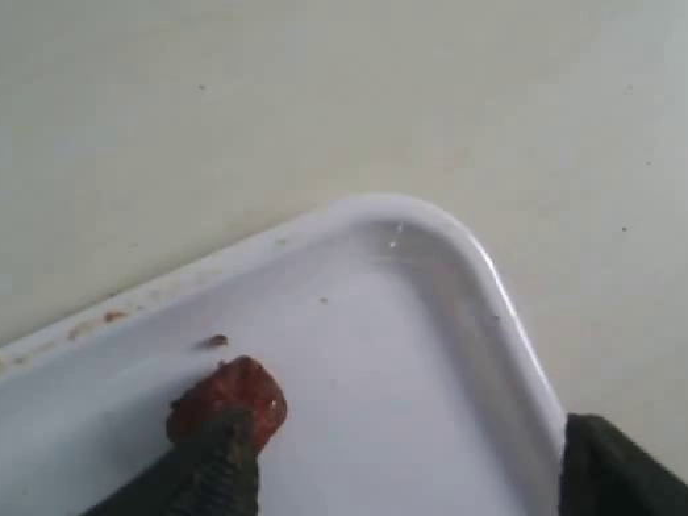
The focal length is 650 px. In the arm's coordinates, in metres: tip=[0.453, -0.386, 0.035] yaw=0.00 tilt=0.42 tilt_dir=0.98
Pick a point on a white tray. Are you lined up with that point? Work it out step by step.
White tray: at (409, 466)
Spot straight below the gripper: (371, 409)
Offset right in the image ≈ 0.010 m
Offset up in the image ≈ -0.015 m
Image right, in the arm's axes = (cos(yaw), sin(yaw)) = (cos(0.00), sin(0.00)) = (1.000, 0.000)
Image up, in the arm's axes = (-sin(yaw), cos(yaw)) = (0.000, 1.000)
Move = offset right × image right + offset up × image up = 0.010 × (1.000, 0.000) + (-0.015) × (0.000, 1.000) = (0.010, -0.015) m
Target = tip + move = (0.453, -0.386) + (0.010, -0.015) = (0.463, -0.401) m
Length of the move = √(0.010² + (-0.015)²) = 0.018 m
Lined up (within 0.02 m)? 0.018 < 0.02, so yes
